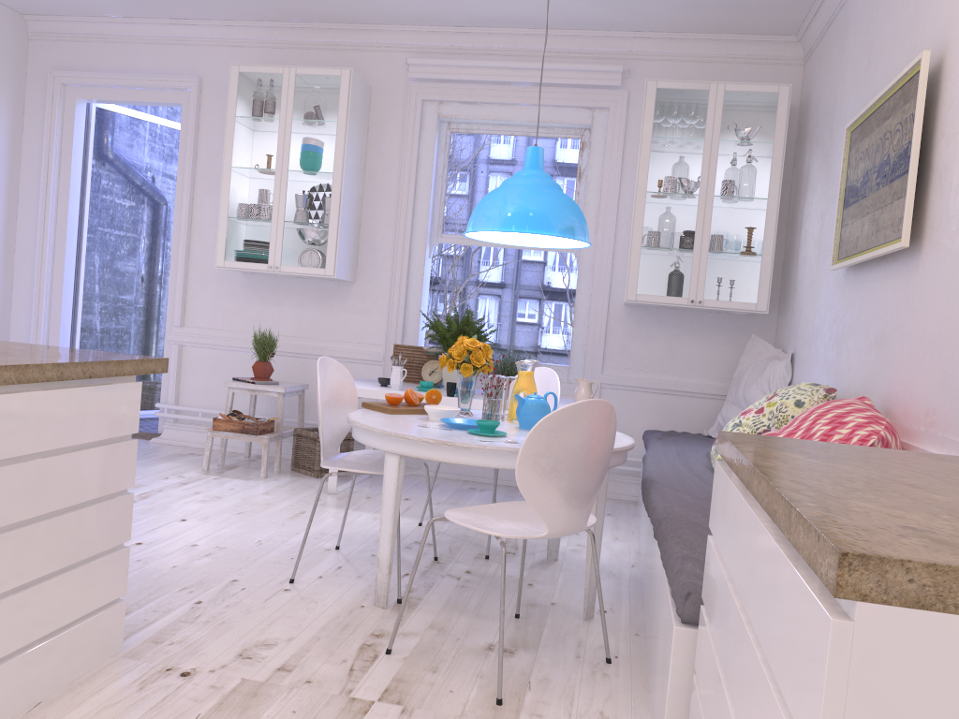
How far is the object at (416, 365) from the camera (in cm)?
524.1
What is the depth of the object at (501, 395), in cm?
353.8
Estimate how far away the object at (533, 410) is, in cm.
332.0
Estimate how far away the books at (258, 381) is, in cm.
527.2
